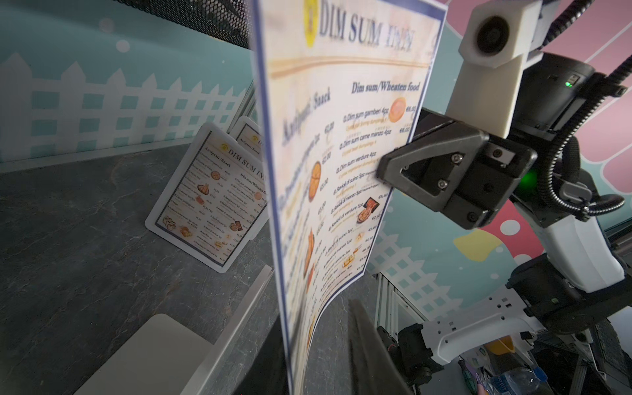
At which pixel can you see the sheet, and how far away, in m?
(342, 171), 0.120 m

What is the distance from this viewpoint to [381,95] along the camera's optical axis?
0.381 feet

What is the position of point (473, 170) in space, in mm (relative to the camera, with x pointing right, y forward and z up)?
(123, 175, 16)

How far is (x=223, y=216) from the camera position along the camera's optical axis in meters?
0.406

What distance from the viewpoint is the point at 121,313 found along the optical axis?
31.1cm

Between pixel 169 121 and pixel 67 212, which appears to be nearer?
pixel 67 212

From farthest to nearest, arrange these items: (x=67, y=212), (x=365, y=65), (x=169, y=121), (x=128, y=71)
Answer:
1. (x=169, y=121)
2. (x=128, y=71)
3. (x=67, y=212)
4. (x=365, y=65)

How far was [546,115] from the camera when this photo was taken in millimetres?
192

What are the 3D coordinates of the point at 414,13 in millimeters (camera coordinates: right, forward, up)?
(44, 102, 77)

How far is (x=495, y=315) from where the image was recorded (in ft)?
1.323

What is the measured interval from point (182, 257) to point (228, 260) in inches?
3.18

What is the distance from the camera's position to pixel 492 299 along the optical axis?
1.382 feet

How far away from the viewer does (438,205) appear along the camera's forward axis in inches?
7.23

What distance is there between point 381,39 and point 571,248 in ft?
1.167

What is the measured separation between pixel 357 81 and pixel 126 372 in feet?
1.338

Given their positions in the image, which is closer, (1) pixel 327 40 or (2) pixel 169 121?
(1) pixel 327 40

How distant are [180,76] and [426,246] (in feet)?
2.708

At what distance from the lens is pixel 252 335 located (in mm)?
403
